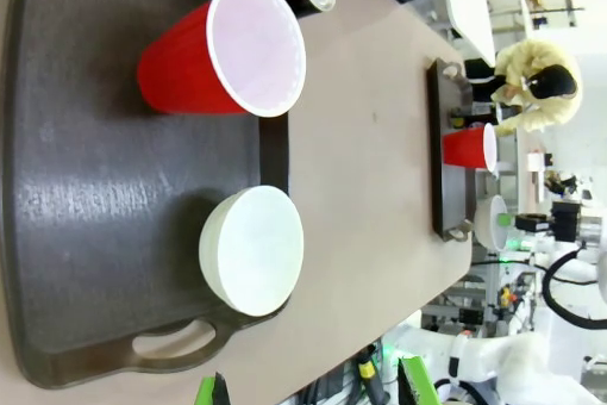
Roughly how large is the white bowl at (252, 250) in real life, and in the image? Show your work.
Actual span ≈ 11.2 cm
Edges: (251, 187), (251, 316)
Span in the image = 316 − 187 = 129 px
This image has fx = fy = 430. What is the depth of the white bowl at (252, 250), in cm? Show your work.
Distance = focal length × actual span / span in the image = 430 × 11.2 / 129 = 37.3 cm
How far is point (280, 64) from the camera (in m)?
0.317
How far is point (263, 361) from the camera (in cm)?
49.0
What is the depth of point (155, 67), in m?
0.307
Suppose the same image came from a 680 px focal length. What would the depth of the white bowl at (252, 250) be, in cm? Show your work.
Distance = focal length × actual span / span in the image = 680 × 11.2 / 129 = 59.0 cm
